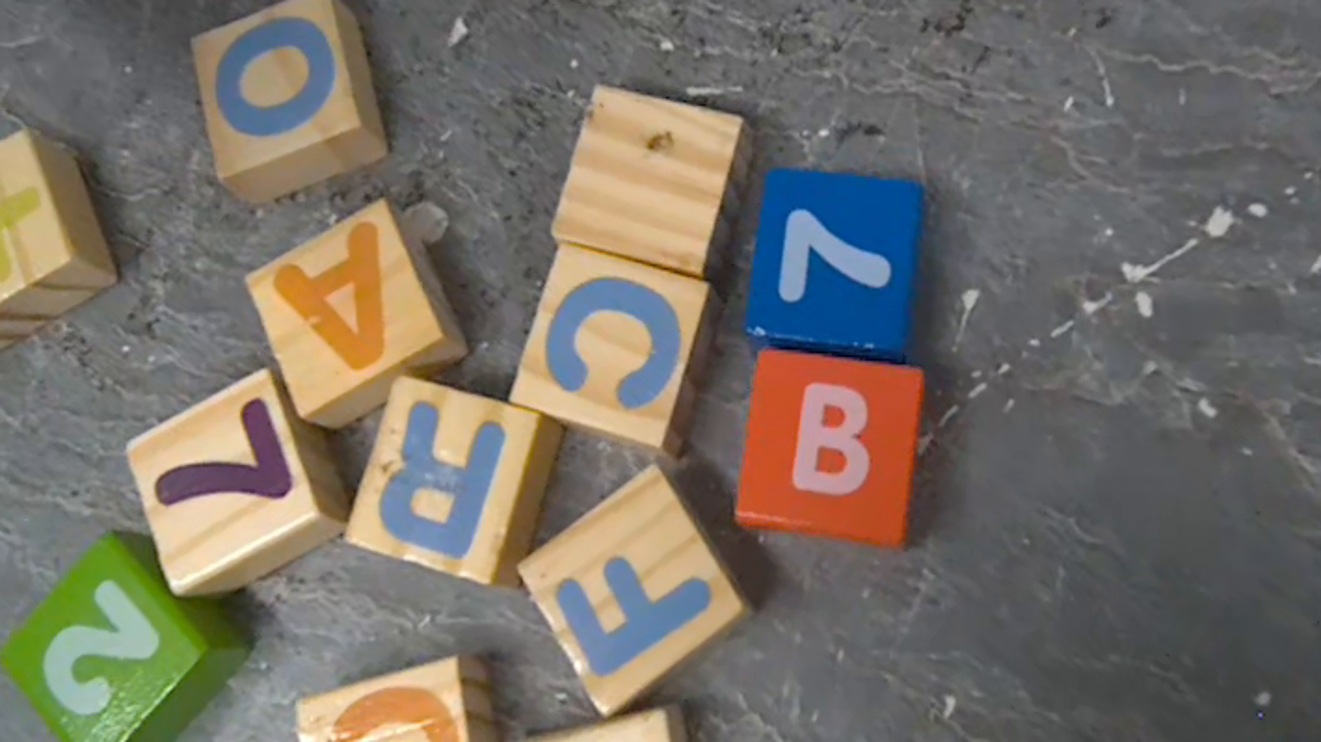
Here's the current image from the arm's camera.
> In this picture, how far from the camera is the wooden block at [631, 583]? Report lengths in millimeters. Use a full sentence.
Along the camera's viewing axis, the wooden block at [631, 583] is 216 mm out.
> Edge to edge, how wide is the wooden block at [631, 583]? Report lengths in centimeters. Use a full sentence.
In reality, the wooden block at [631, 583] is 3.0 cm wide.
